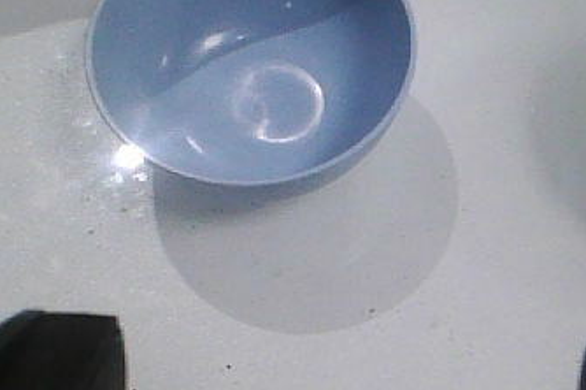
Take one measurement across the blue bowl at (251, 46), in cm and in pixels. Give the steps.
Actual size ≈ 13.3 cm
Edges: (88, 50), (413, 50)
Apparent size = 413 - 88 = 325 px
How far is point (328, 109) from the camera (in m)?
0.402
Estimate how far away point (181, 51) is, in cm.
40.2
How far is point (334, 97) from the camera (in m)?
0.403
